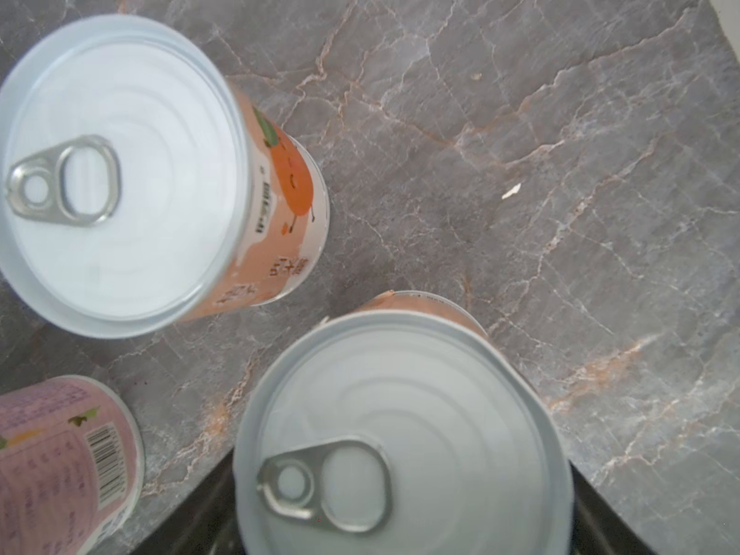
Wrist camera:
Operator: camera to the spot at x=296, y=207 distance pls
(Unit: cm)
Robot: Looks like 10.3 cm.
Operator: Who's farther from the camera here, the spot at x=69, y=109 or the spot at x=620, y=492?
Robot: The spot at x=620, y=492 is further.
Operator: Work out which of the spot at x=21, y=128 and the spot at x=677, y=186 is closer to the camera.
Robot: The nearer one is the spot at x=21, y=128.
Operator: Estimate how far the spot at x=69, y=109 lies from the spot at x=303, y=208 in the physical scene. (Unit: cm)
Robot: Just about 6.3 cm.
Operator: distance camera the spot at x=626, y=371
(Unit: cm)
Robot: Approximately 11.5 cm.
Operator: how far away is the spot at x=303, y=208 from the camera in this shot
(Unit: cm)
Robot: 10.8 cm, roughly.
